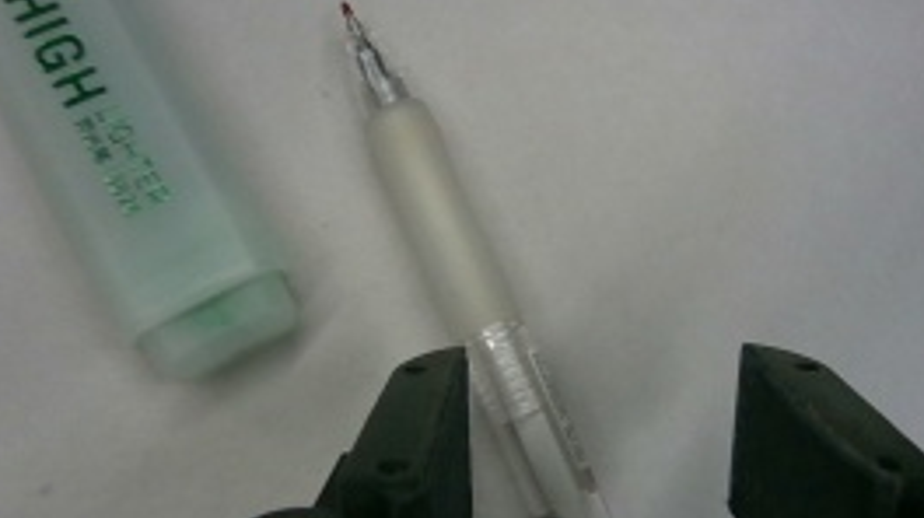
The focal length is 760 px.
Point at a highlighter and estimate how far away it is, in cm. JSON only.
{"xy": [180, 250], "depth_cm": 10.7}
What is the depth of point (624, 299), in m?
0.135
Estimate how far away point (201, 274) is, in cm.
10.7
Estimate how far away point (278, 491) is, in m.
0.119
